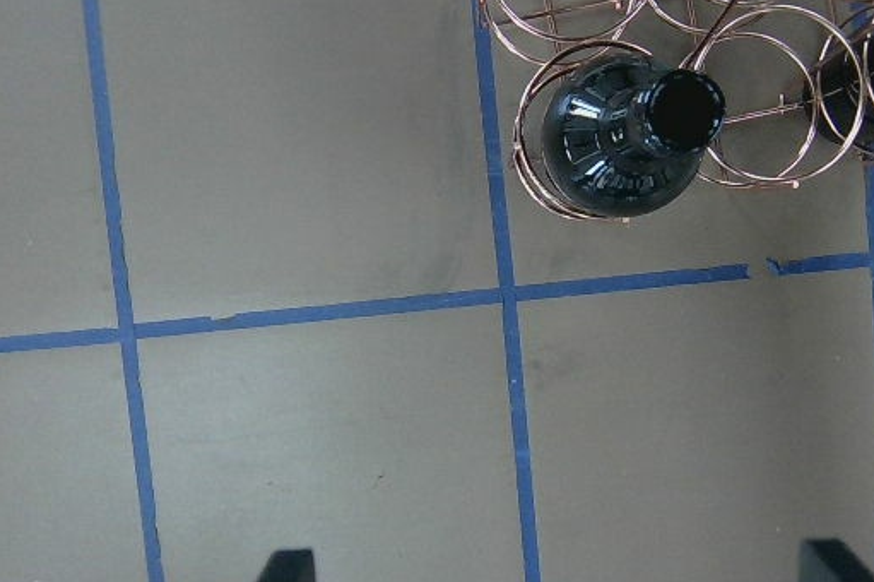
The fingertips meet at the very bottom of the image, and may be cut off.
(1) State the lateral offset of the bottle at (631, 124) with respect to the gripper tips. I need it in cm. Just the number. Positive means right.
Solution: 3
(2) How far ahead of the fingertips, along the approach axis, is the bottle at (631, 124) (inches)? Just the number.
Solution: 5
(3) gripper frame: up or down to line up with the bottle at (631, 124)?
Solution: up
